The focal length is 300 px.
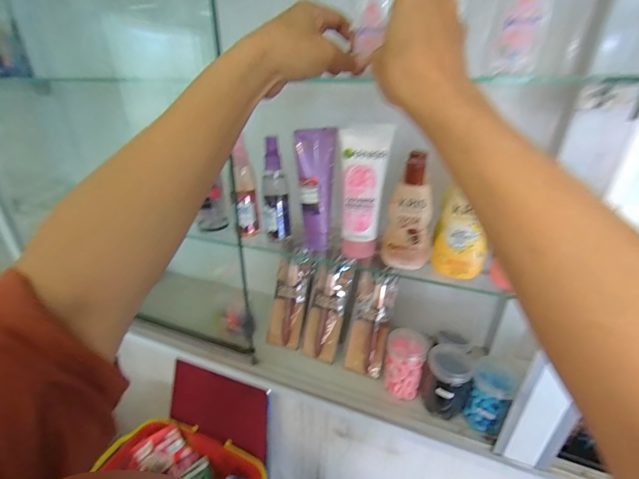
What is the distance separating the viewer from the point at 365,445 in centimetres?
82.1

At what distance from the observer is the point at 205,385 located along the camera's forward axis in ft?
2.901

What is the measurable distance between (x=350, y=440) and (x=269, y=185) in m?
0.768

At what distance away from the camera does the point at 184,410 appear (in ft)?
2.980

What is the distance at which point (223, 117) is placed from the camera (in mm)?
229

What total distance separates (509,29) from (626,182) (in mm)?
158

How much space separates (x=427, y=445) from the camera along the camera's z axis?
0.760m

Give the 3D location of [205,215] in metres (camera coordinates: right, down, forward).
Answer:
(-0.181, -0.038, 0.479)

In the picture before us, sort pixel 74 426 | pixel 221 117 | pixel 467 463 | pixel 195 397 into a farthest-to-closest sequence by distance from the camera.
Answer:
pixel 195 397, pixel 467 463, pixel 221 117, pixel 74 426

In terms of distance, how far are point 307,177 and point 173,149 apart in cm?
18.8

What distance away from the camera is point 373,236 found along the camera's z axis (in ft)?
1.260

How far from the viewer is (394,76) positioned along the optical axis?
212mm

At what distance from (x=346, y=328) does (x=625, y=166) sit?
0.388m

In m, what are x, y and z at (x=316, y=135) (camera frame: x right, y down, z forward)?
(-0.004, -0.124, 0.359)

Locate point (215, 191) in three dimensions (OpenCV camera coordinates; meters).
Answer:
(-0.155, -0.071, 0.450)

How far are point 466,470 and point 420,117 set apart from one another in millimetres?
928

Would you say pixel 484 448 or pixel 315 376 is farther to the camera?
pixel 315 376

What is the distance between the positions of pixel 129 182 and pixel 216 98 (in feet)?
0.283

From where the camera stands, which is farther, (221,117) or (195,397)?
(195,397)

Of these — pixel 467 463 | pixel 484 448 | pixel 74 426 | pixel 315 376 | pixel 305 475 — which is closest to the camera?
pixel 74 426

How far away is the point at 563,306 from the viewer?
14.4 cm

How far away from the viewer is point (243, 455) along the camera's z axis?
826 mm

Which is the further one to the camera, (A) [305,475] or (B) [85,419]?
(A) [305,475]
